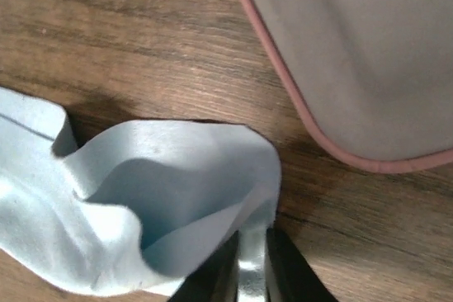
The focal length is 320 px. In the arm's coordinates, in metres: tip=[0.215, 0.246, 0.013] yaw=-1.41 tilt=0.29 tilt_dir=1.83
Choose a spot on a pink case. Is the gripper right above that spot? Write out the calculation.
Pink case: at (422, 101)
Going straight down, the gripper lands at: (251, 248)
Error right in the image ≈ 0.035 m
Error up in the image ≈ 0.051 m
Image right, in the arm's axes = (cos(yaw), sin(yaw)) = (cos(-1.41), sin(-1.41)) = (0.160, -0.987)
Image up, in the arm's axes = (-sin(yaw), cos(yaw)) = (0.987, 0.160)
Move = error right × image right + error up × image up = 0.035 × (0.160, -0.987) + 0.051 × (0.987, 0.160) = (0.056, -0.026) m
Target = tip + move = (0.215, 0.246) + (0.056, -0.026) = (0.271, 0.220) m
Length of the move = √(0.056² + (-0.026)²) = 0.062 m
Lined up (within 0.02 m)? 0.062 ≥ 0.02, so no
